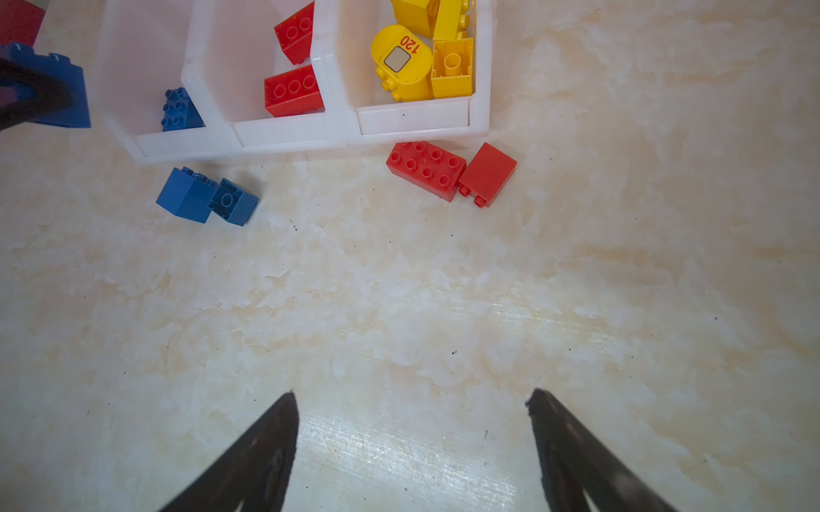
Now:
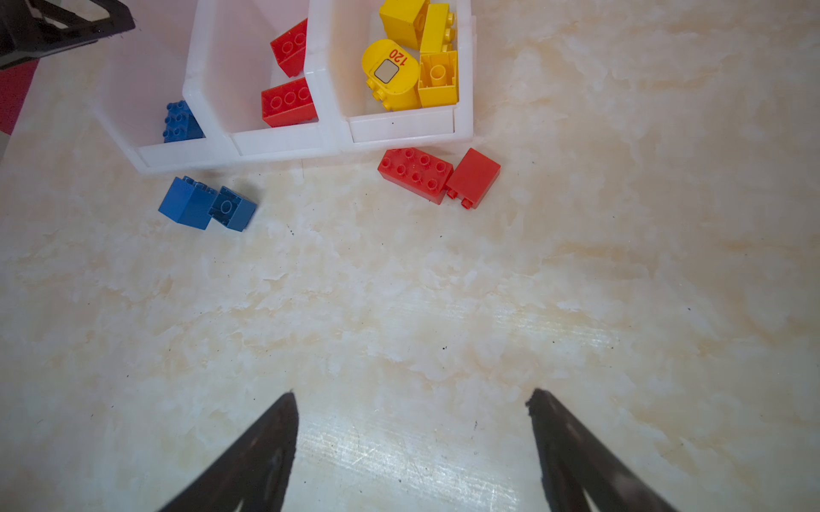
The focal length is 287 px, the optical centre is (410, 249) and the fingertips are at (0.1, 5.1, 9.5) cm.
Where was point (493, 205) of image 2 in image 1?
[508, 203]
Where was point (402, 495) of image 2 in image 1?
[408, 504]
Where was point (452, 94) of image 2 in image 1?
[468, 84]
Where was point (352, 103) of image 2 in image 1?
[360, 93]
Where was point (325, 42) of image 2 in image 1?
[333, 26]
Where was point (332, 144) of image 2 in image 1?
[338, 136]
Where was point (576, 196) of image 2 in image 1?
[597, 195]
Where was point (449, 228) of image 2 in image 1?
[460, 227]
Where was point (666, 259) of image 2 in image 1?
[692, 264]
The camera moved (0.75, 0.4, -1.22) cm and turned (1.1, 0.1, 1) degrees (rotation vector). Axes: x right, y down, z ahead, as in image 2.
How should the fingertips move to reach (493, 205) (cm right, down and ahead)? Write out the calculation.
In image 1: (508, 203)
Lens distortion: small
Without the rotation = (508, 203) rotated by (-1.1, -0.1, -1) degrees = (506, 207)
Parallax in x = 506 - 493 = 13 px
Pixels from centre = 506 - 410 = 96 px
Depth = (focal length * move right - pixels from centre * move ahead) / parallax = (287 * 0.75 - 96 * (-1.22)) / 13 = (215.25 - (-117.12)) / 13 = 332.37 / 13 = 25.6 cm
Right of the camera ~ 7.4 cm
Down from the camera ~ -3.7 cm
Offset = (right, down, depth) - fingertips = (7.4, -3.7, 25.6) - (0.1, 5.1, 9.5) = (7.3, -8.8, 16.1) cm
Between the fingers? no
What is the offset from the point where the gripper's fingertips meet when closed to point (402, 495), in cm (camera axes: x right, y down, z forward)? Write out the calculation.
In image 1: (408, 504)
Lens distortion: small
Without the rotation = (408, 504) rotated by (-1.1, -0.1, -1) degrees = (412, 514)
Parallax in y = 514 - 495 = 19 px
Pixels from centre = 514 - 249 = 265 px
Depth = (focal length * move down - pixels from centre * move ahead) / parallax = (287 * 0.4 - 265 * (-1.22)) / 19 = (114.8 - (-323.3)) / 19 = 438.1 / 19 = 23.1 cm
Right of the camera ~ -0.6 cm
Down from the camera ~ 18.5 cm
Offset = (right, down, depth) - fingertips = (-0.6, 18.5, 23.1) - (0.1, 5.1, 9.5) = (-0.7, 13.4, 13.6) cm
Between the fingers? no
